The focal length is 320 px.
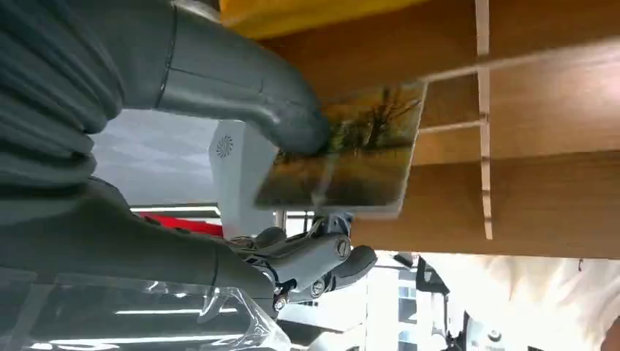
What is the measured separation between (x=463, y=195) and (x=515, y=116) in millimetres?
61

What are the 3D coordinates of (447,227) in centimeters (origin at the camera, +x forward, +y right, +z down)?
(21.6, 9.4, 3.4)

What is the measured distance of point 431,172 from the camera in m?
0.233

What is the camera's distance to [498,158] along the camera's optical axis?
8.42 inches

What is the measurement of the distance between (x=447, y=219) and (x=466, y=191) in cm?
2.4

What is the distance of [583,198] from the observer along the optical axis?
187 mm

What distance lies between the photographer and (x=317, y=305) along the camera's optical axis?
5.811m

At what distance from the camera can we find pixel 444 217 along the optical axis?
0.219 meters

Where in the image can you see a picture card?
(343, 150)

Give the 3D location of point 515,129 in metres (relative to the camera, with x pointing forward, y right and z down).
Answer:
(0.191, 0.125, -0.029)

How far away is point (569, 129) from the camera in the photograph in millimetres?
183

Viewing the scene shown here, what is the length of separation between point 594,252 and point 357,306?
6.649m

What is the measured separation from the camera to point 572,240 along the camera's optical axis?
18.3 cm

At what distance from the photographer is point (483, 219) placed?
20.7 centimetres

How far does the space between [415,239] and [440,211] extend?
0.026m
